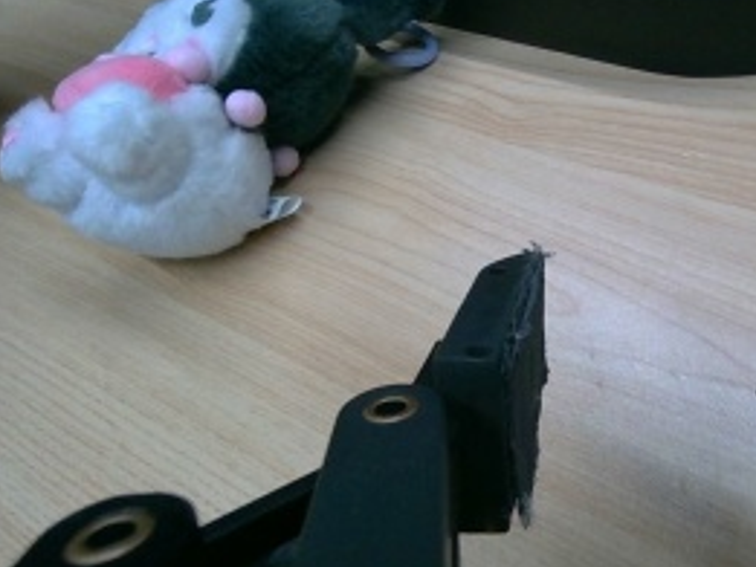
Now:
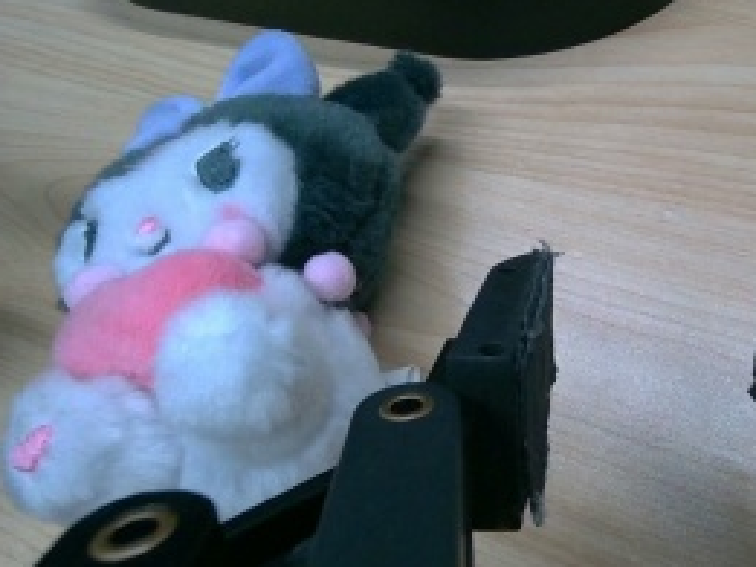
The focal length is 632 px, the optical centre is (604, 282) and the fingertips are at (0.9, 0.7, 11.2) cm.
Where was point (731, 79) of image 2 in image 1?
out of view
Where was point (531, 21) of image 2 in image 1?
[752, 42]
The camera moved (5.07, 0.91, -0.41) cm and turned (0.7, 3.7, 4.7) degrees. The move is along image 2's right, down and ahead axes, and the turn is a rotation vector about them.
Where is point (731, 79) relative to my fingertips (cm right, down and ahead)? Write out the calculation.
In image 1: out of view, so can't triangulate
Depth ≈ 19.3 cm
Right of the camera = (x − centre x) × depth / focal length = (731 − 604) × 19.3 / 632 = 3.9 cm
Down from the camera = (y − centre y) × depth / focal length = (79 − 282) × 19.3 / 632 = -6.2 cm
From the fingertips = (right, down, depth) − fingertips = (3.9, -6.2, 19.3) − (0.9, 0.7, 11.2) = (3.0, -6.9, 8.1) cm
Is that point where the fingertips would close? no
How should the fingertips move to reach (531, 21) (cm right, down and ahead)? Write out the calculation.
In image 1: (752, 42)
Lens distortion: small
With the camera's turn undone = (752, 42) rotated by (-0.7, -3.7, -4.7) degrees = (690, 44)
Parallax in x = 690 − 531 = 159 px
Pixels from centre = 690 − 604 = 86 px
Depth = (focal length × move right − pixels from centre × move ahead) / parallax = (632 × 5.07 − 86 × (-0.41)) / 159 = (3204.24 − (-35.26)) / 159 = 3239.5 / 159 = 20.4 cm
Right of the camera = (x − centre x) × depth / focal length = (531 − 604) × 20.4 / 632 = -2.4 cm
Down from the camera = (y − centre y) × depth / focal length = (21 − 282) × 20.4 / 632 = -8.4 cm
From the fingertips = (right, down, depth) − fingertips = (-2.4, -8.4, 20.4) − (0.9, 0.7, 11.2) = (-3.3, -9.1, 9.2) cm
Is that point where the fingertips would close? no
